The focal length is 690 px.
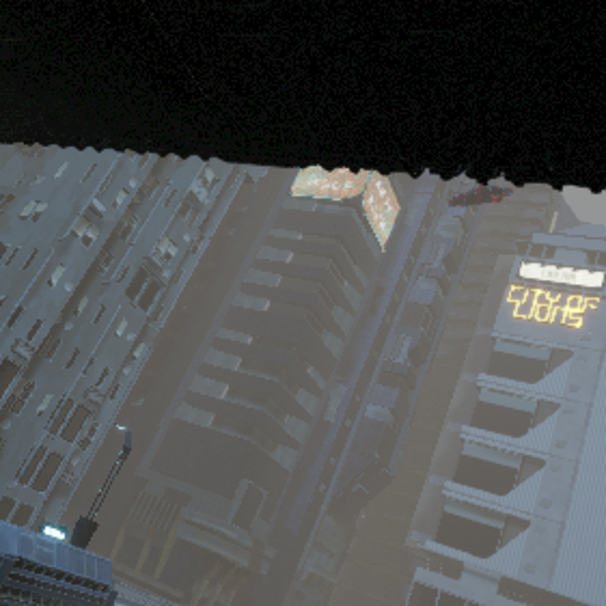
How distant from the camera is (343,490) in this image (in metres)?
67.1

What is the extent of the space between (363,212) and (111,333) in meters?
33.9

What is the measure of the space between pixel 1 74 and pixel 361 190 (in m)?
61.6

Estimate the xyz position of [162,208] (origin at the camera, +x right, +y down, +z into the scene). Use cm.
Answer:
(-897, -630, 4608)

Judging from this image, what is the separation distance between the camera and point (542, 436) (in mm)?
66659

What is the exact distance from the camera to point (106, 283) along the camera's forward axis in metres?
43.8

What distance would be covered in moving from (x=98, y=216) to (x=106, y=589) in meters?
21.5

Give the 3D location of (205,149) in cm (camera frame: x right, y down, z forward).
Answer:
(-136, -222, 1006)

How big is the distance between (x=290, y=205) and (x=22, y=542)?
52.9m

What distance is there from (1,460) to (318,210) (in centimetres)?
4080

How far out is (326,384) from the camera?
69477mm

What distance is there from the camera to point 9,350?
37609mm

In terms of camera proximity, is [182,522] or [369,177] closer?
[182,522]

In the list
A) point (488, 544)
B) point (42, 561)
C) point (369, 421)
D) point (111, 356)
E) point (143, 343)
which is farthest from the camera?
point (369, 421)

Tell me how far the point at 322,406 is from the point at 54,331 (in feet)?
108

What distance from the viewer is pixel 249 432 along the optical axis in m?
60.9

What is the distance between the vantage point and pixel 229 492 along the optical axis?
58.4m

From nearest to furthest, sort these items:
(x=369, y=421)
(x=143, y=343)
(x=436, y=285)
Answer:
1. (x=143, y=343)
2. (x=369, y=421)
3. (x=436, y=285)

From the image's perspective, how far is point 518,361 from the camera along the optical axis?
72270 mm

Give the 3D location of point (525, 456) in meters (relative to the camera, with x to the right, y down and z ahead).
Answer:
(22.13, 15.04, 66.88)

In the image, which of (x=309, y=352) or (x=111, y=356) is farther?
(x=309, y=352)

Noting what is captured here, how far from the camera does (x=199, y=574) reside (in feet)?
186

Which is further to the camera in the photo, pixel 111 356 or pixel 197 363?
pixel 197 363
